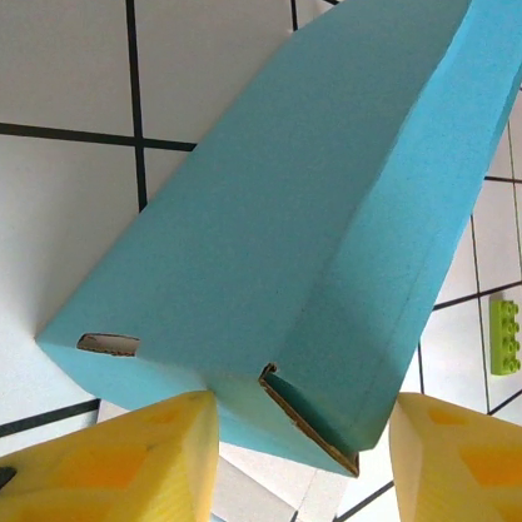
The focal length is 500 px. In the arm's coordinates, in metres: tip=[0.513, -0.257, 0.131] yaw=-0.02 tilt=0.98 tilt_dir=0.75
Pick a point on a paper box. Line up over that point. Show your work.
Paper box: at (276, 281)
Going straight down, the gripper lands at: (301, 414)
Gap right in the image ≈ -0.003 m
Gap up in the image ≈ 0.025 m
Image right, in the arm's axes = (cos(yaw), sin(yaw)) = (cos(-0.02), sin(-0.02)) = (1.000, -0.020)
Image up, in the arm's axes = (-sin(yaw), cos(yaw)) = (0.020, 1.000)
Move = gap right × image right + gap up × image up = -0.003 × (1.000, -0.020) + 0.025 × (0.020, 1.000) = (-0.003, 0.025) m
Goal = tip + move = (0.513, -0.257) + (-0.003, 0.025) = (0.510, -0.232) m
Length of the move = √((-0.003)² + 0.025²) = 0.025 m
Lined up before the move (within 0.02 m)? 0.025 ≥ 0.02, so no
